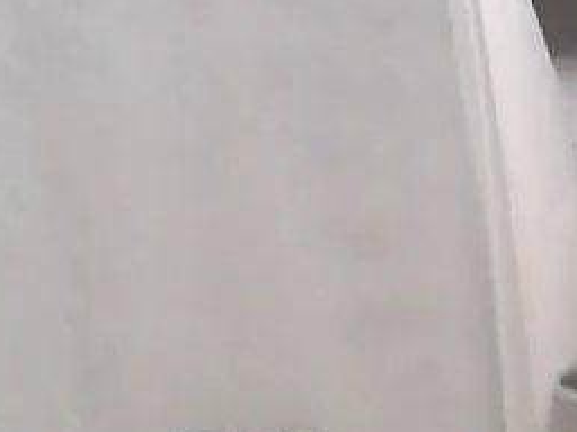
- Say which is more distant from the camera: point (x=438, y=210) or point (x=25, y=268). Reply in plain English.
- Of point (x=438, y=210) and point (x=25, y=268), the one farther from the camera is point (x=438, y=210).
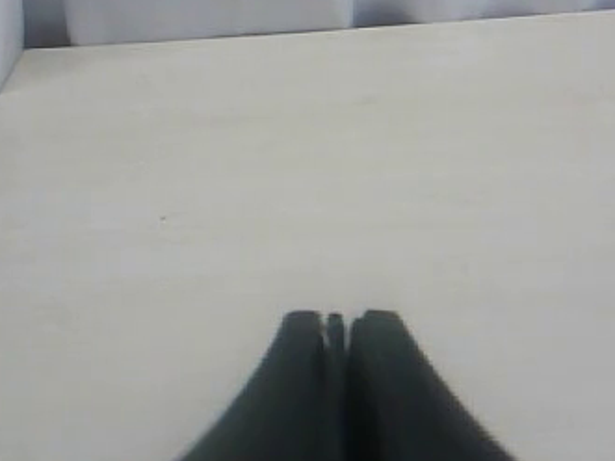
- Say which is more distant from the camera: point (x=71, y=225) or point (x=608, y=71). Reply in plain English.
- Of point (x=71, y=225) and point (x=608, y=71), the one farther from the camera is point (x=608, y=71).
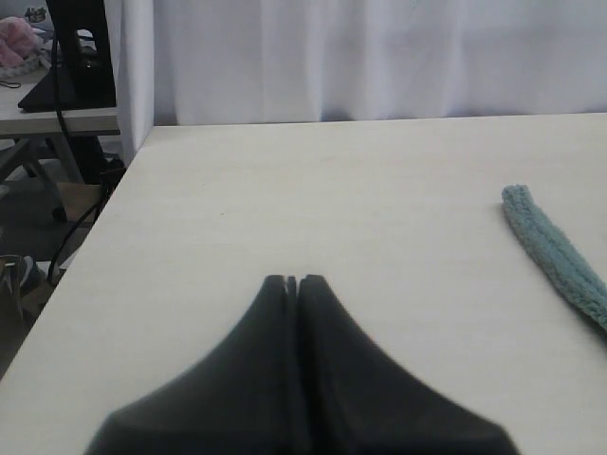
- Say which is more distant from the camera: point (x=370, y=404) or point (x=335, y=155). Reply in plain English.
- Of point (x=370, y=404) and point (x=335, y=155), the one farther from the camera is point (x=335, y=155).
